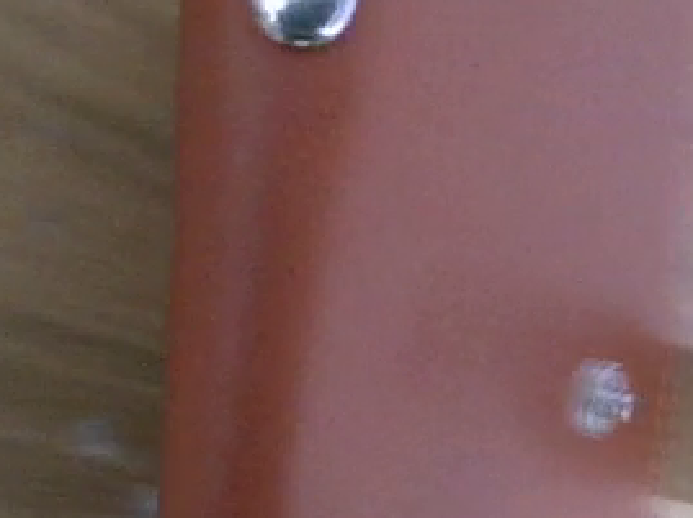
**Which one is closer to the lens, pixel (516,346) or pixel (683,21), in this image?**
Pixel (516,346)

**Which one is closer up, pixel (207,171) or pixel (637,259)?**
Pixel (207,171)

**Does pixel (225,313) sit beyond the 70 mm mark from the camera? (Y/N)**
Y

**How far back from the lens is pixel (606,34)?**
Approx. 117 mm

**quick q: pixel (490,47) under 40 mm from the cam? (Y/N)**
N

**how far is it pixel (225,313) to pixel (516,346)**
Approx. 39 mm

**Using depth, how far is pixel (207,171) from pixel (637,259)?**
Approx. 66 mm

